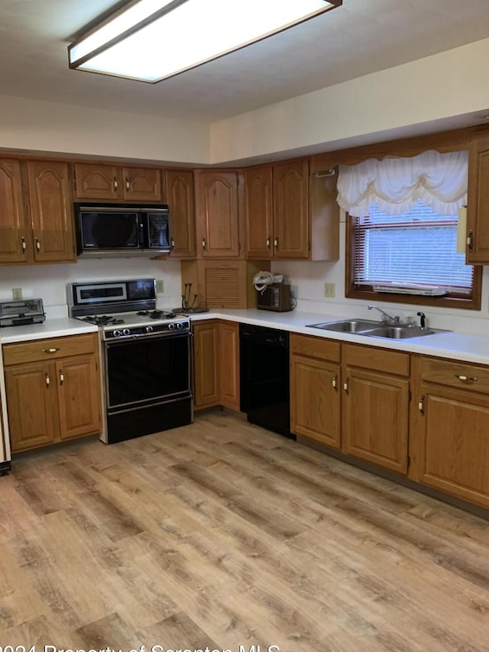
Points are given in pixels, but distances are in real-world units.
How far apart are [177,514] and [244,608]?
89 cm

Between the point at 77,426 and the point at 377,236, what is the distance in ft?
8.65

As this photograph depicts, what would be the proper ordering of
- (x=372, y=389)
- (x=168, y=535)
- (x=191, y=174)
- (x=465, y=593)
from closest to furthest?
1. (x=465, y=593)
2. (x=168, y=535)
3. (x=372, y=389)
4. (x=191, y=174)

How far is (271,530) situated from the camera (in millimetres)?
2882

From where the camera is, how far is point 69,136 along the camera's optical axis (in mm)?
3886

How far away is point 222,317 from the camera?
4.59 meters

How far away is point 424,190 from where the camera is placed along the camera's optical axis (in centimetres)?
355

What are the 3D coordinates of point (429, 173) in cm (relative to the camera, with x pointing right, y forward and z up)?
(120, 351, 99)

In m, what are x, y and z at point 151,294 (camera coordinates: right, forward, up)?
(-0.83, 4.87, 0.29)

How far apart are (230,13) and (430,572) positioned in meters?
2.51

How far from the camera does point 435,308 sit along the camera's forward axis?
12.0 ft

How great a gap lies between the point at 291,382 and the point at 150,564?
5.73 ft

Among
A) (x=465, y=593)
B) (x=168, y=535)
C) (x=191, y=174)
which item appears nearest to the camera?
(x=465, y=593)

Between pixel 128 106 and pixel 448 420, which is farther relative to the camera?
pixel 128 106

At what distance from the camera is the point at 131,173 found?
4.41 metres

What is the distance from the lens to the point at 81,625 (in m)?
2.21

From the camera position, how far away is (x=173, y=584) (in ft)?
8.09

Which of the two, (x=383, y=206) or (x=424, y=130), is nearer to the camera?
(x=424, y=130)

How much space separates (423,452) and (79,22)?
2806mm

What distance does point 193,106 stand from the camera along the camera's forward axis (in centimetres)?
391

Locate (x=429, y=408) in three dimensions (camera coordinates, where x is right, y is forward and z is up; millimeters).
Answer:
(1045, 3069, -467)

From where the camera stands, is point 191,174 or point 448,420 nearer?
point 448,420

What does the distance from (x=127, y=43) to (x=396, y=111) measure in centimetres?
157
